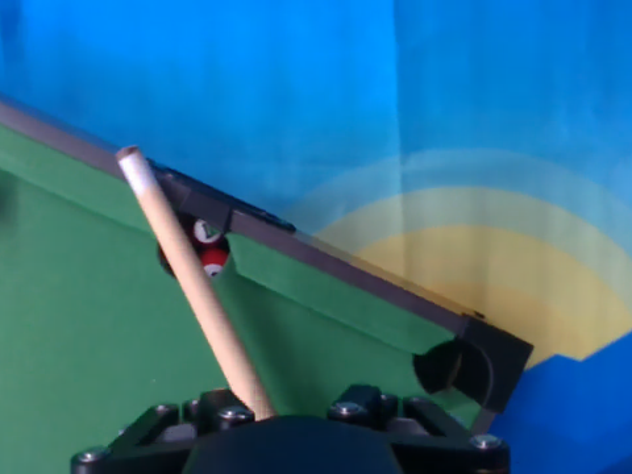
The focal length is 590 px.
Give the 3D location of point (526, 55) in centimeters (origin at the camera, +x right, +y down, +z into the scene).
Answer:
(12.5, -10.8, 35.8)

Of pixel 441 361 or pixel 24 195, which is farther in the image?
pixel 441 361

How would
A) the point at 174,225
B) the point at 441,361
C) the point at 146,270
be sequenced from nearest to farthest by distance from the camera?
the point at 174,225 → the point at 146,270 → the point at 441,361

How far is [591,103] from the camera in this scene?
36.5 cm

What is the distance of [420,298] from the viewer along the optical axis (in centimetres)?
29.5

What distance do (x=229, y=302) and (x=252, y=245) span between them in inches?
1.41

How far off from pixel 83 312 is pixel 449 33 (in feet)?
0.841

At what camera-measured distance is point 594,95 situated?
0.365 meters

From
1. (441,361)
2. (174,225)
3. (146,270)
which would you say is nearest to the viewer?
(174,225)

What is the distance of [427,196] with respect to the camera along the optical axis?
361mm

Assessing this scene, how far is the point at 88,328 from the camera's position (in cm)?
29.5

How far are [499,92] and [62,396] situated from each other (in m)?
0.296

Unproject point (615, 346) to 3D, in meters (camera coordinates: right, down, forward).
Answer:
(0.190, 0.070, 0.385)

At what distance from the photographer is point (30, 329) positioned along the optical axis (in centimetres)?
29.2

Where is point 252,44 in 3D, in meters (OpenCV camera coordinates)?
(-0.037, -0.111, 0.341)

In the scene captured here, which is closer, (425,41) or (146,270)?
(146,270)

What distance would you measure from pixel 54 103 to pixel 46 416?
0.557ft

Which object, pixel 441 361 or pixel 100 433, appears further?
pixel 441 361

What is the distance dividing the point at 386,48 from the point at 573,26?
114 millimetres

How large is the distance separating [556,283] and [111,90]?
292 millimetres

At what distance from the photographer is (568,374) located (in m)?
0.384

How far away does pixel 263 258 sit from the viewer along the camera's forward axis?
0.935ft

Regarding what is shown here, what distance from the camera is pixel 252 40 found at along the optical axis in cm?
34.1
